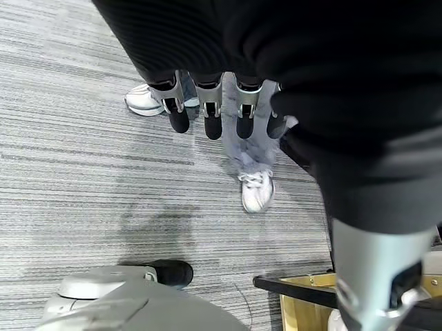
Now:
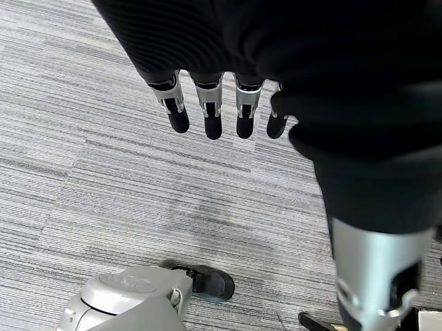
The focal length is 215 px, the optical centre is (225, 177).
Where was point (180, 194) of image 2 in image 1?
[124, 196]
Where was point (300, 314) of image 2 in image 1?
[254, 279]
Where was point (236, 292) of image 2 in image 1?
[195, 276]
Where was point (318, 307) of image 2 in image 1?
[268, 269]
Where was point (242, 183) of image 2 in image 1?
[188, 175]
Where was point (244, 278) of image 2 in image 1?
[201, 261]
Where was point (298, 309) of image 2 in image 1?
[252, 275]
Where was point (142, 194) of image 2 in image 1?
[80, 203]
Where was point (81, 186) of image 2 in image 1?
[6, 206]
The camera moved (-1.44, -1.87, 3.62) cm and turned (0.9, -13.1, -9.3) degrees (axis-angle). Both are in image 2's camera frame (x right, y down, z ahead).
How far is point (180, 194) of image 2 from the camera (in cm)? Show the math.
In image 1: (124, 196)
Lens distortion: small
Corrected for the turn = (124, 196) rotated by (-0.9, 13.1, 9.3) degrees = (177, 186)
Disparity in y = 186 - 194 = -8 px, too small to triangulate
Depth by eye: about 55.5 cm
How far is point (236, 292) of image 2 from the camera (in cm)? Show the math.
In image 1: (195, 276)
Lens distortion: small
Corrected for the turn = (195, 276) rotated by (-0.9, 13.1, 9.3) degrees = (228, 277)
Disparity in y = 277 - 292 = -15 px
Pixels from centre = 277 - 177 = 100 px
Depth = (focal length * move down - pixels from centre * move ahead) / disparity = (215 * (-1.87) - 100 * 3.62) / (-15) = (-402.05 - 362) / (-15) = -764.05 / (-15) = 50.9 cm
